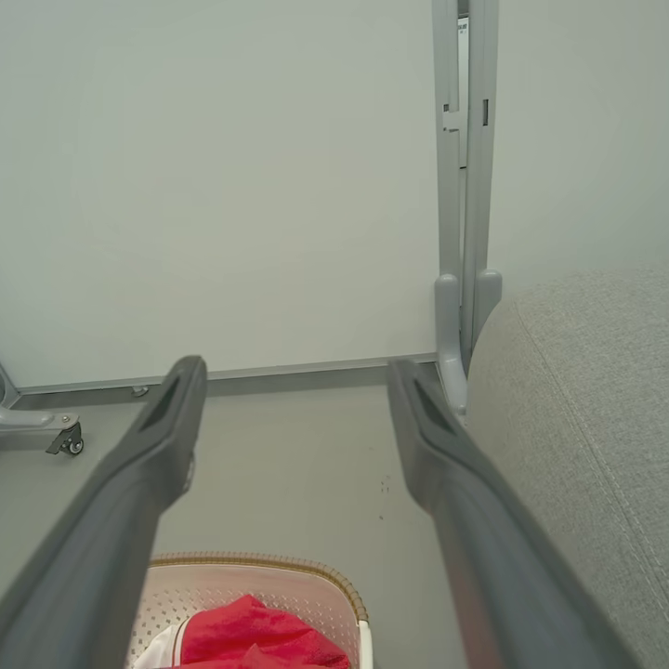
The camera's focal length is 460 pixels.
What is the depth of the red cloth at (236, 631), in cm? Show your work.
Real span ≈ 14.9 cm
Edge pixels: (184, 631), (318, 631)
Apparent span = 318 − 184 = 134 px
Distance from the camera = focal length × real span ÷ apparent span = 460 × 14.9 ÷ 134 = 51.1 cm
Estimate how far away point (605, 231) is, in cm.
70.3
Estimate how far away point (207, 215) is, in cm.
77.6
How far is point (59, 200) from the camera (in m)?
0.794
